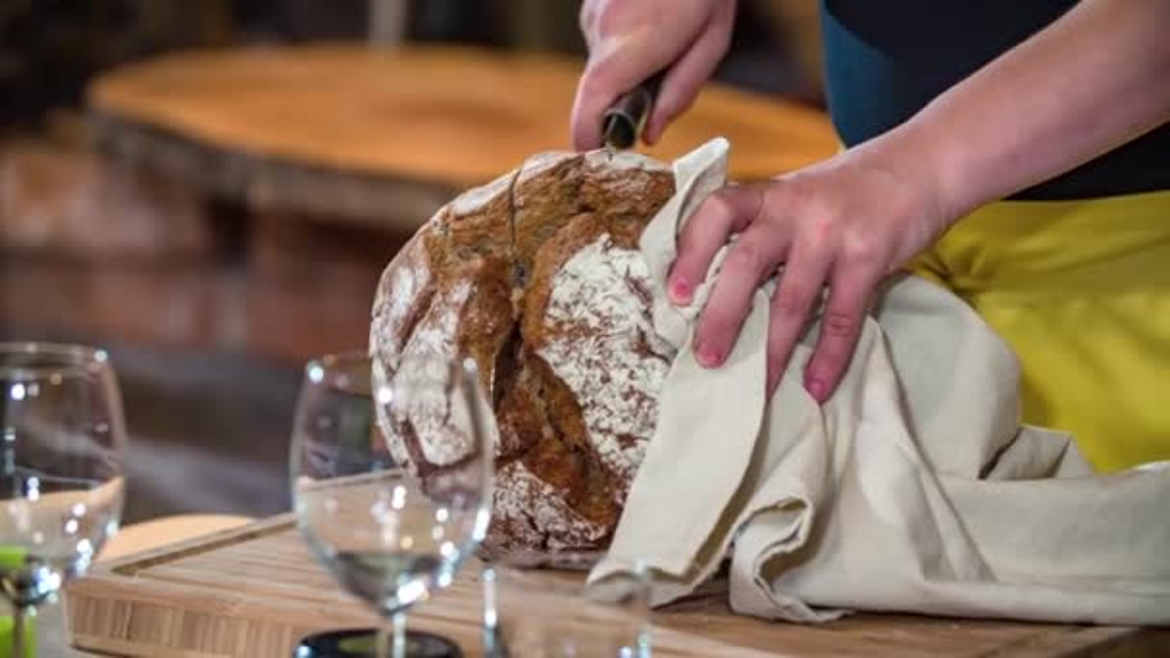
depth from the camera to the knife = 254 cm
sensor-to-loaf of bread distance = 227 cm
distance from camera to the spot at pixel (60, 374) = 200 cm
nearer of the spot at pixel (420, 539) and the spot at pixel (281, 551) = The spot at pixel (420, 539)
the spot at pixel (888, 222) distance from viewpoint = 221 cm
